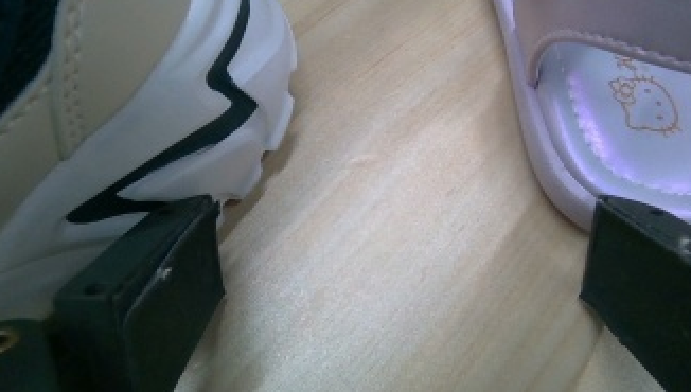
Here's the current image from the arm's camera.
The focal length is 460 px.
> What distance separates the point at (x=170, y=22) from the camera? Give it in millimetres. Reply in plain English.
81 millimeters from the camera.
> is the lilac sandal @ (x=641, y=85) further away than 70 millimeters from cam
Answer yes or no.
Yes.
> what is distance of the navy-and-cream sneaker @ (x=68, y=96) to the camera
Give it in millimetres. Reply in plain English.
Its depth is about 66 millimeters.
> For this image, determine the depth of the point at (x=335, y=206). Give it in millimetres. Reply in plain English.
That's 113 millimeters.
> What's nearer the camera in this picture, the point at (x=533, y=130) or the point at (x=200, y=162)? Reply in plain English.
the point at (x=200, y=162)
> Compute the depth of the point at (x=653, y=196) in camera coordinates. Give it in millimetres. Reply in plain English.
Maybe 99 millimeters.
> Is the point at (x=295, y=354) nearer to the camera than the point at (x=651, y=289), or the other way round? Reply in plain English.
It looks like the point at (x=651, y=289) is nearer.
